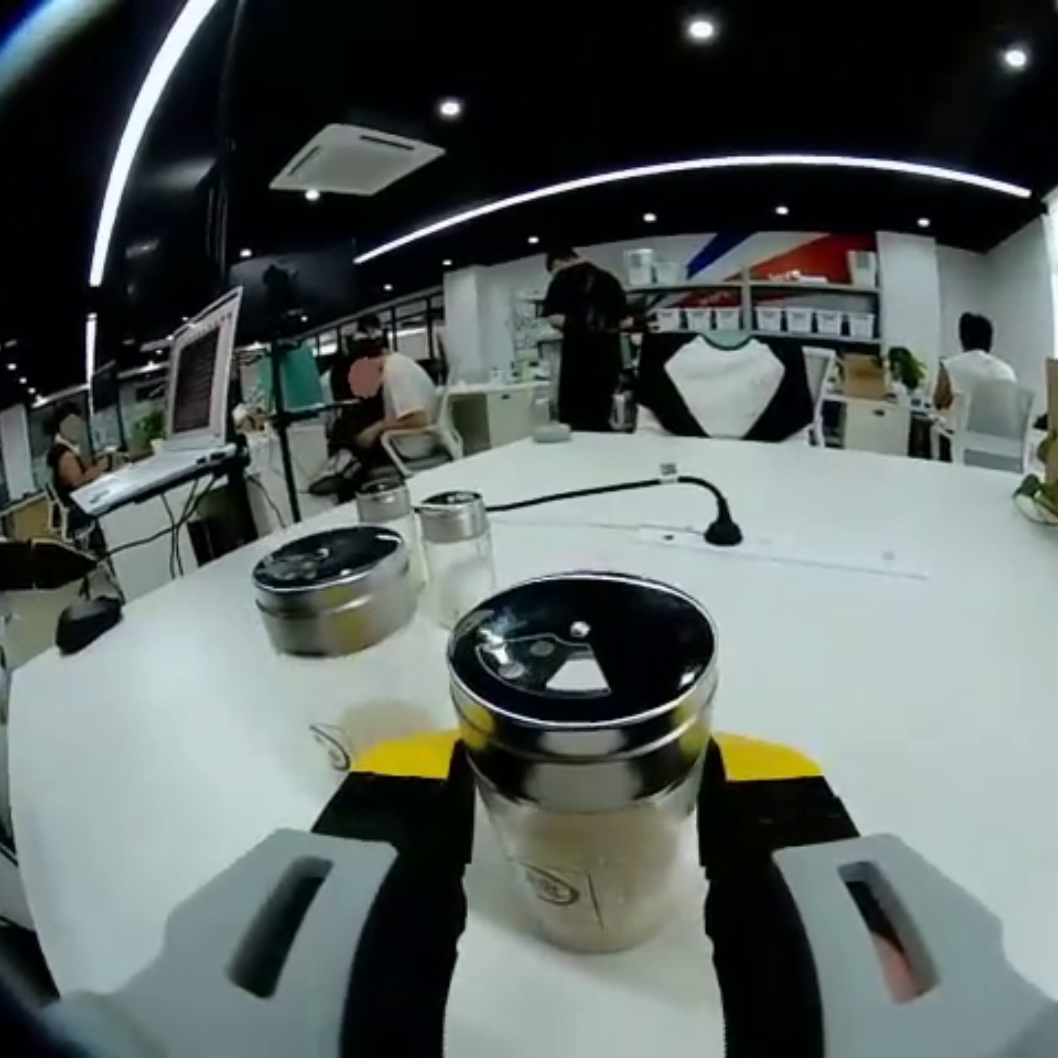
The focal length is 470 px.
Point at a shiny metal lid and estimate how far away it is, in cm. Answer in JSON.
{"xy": [450, 516], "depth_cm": 28.3}
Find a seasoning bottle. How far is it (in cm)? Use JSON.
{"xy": [583, 726], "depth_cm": 6.9}
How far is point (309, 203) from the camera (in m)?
2.643
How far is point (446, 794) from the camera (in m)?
0.075
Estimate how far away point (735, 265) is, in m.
4.358
